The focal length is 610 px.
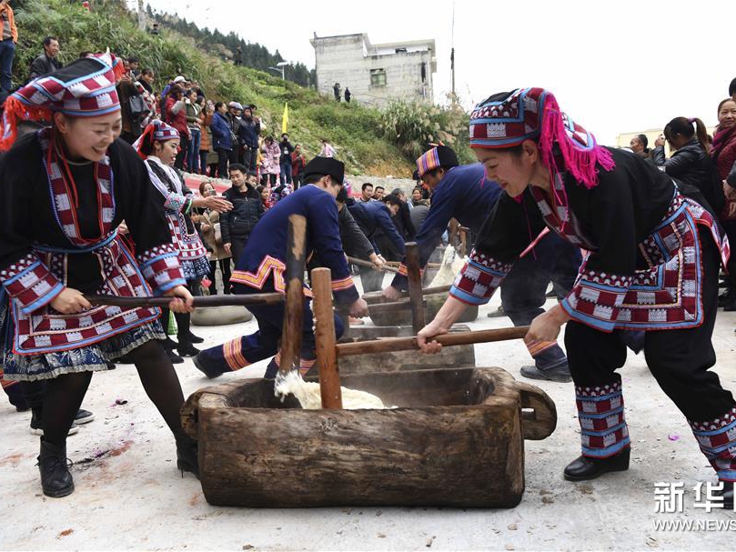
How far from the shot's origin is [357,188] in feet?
67.2

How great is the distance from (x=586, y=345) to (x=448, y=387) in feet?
2.61

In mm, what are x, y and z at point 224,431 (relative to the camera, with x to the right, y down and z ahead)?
(-554, 600, 2368)

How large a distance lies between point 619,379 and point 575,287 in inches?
25.5

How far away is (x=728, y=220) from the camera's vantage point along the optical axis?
5.83 meters

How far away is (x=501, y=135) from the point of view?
85.6 inches

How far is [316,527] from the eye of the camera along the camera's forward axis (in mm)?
2301

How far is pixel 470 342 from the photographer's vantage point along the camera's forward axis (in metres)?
2.48

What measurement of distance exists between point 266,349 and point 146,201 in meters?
1.65

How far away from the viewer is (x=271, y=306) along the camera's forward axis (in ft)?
12.4

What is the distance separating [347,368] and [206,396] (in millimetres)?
1532

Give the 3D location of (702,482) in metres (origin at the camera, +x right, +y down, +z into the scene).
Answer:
(1.37, 0.85, 2.47)

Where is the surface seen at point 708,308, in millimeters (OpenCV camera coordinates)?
(1312, 126, 2319)

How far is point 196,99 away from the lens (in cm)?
1219

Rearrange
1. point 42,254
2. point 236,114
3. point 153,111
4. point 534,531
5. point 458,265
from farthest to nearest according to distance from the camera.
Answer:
point 236,114 > point 153,111 > point 458,265 > point 42,254 > point 534,531

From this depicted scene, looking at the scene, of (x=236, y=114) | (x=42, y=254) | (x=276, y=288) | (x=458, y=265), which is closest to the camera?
(x=42, y=254)

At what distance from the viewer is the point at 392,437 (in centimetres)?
228

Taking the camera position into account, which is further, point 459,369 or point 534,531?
point 459,369

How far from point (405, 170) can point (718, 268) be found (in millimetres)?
24289

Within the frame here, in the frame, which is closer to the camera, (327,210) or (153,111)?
(327,210)

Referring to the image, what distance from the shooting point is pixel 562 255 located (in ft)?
13.5

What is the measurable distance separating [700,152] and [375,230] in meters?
4.90

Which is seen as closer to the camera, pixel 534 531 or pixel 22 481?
pixel 534 531
